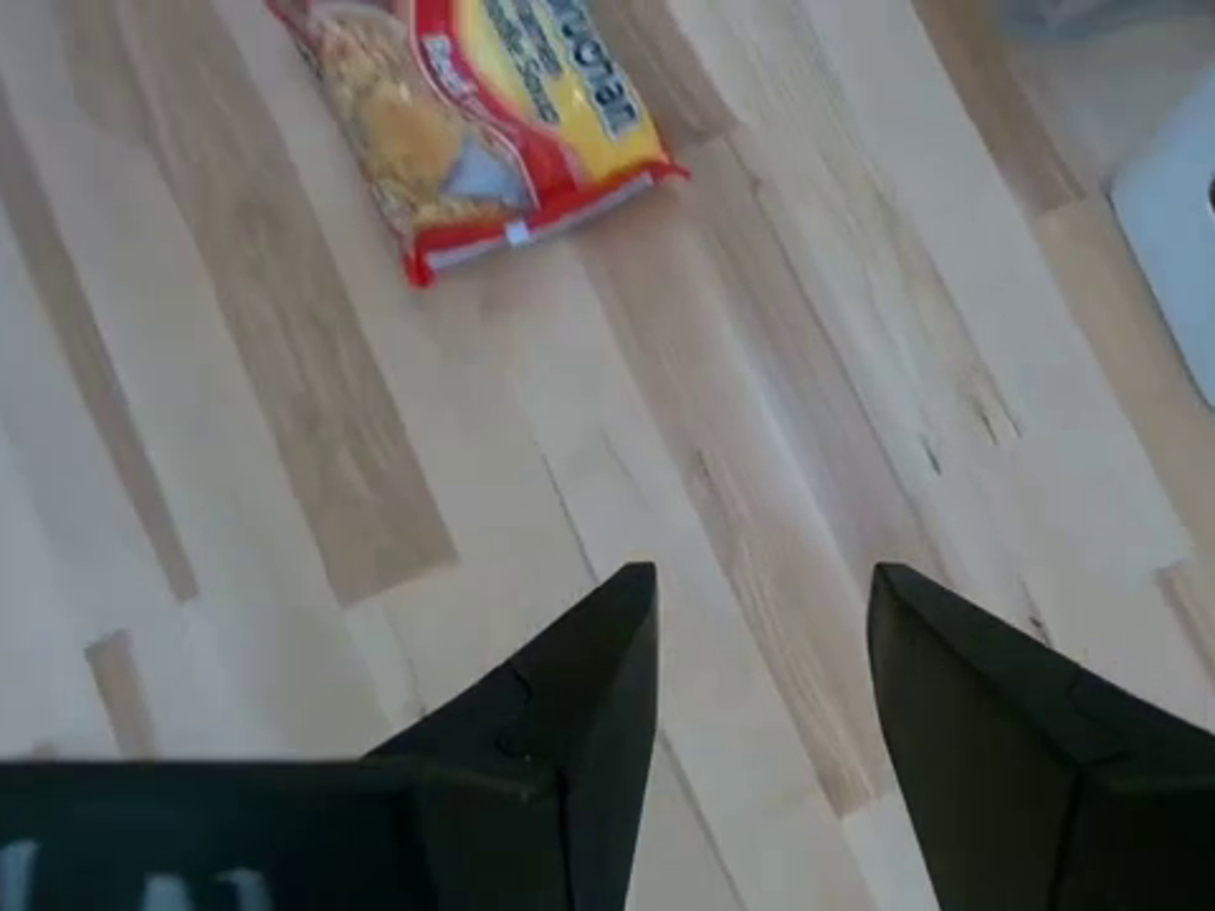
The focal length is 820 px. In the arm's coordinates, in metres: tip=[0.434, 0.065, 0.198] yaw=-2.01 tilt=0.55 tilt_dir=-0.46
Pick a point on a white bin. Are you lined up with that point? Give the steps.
White bin: pixel (1188, 254)
Where the gripper would land: (710, 612)
Gap right in the picture ≈ 0.182 m
Gap up in the picture ≈ 0.135 m
Picture right, in the arm's axes = (cos(yaw), sin(yaw)) = (cos(-2.01), sin(-2.01)) = (-0.425, -0.905)
Picture up, in the arm's axes = (-sin(yaw), cos(yaw)) = (0.905, -0.425)
Move = gap right × picture right + gap up × picture up = 0.182 × (-0.425, -0.905) + 0.135 × (0.905, -0.425) = (0.045, -0.222) m
Goal = tip + move = (0.434, 0.065) + (0.045, -0.222) = (0.479, -0.157) m
Length of the move = √(0.045² + (-0.222)²) = 0.227 m
Lined up (within 0.02 m)? 0.227 ≥ 0.02, so no
